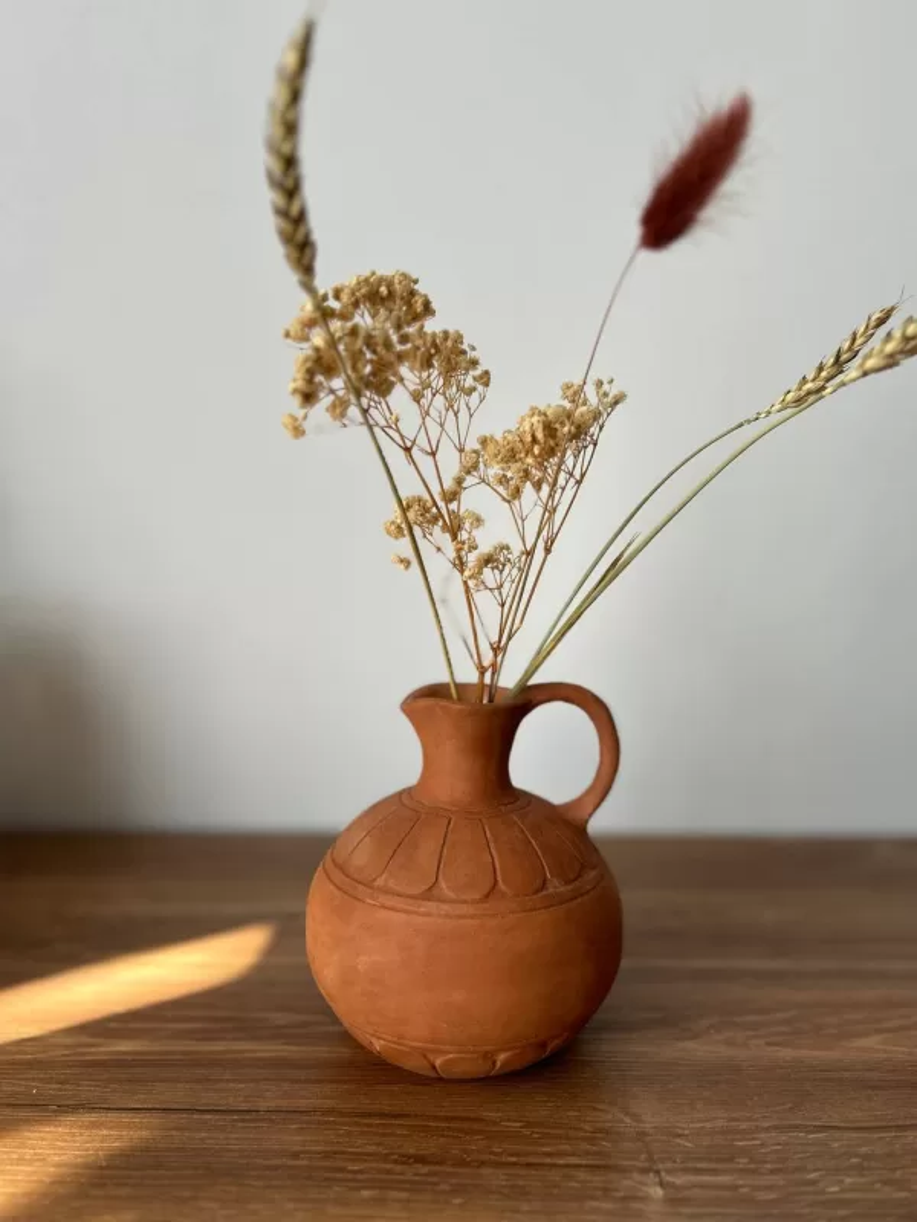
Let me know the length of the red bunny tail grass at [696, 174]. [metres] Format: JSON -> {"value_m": 0.056}
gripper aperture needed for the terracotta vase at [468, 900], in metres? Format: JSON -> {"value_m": 0.097}
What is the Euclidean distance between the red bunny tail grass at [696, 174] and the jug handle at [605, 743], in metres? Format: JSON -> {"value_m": 0.194}
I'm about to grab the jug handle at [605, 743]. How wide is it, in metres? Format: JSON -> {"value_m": 0.031}
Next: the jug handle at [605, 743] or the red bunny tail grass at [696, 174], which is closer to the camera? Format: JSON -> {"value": "red bunny tail grass"}
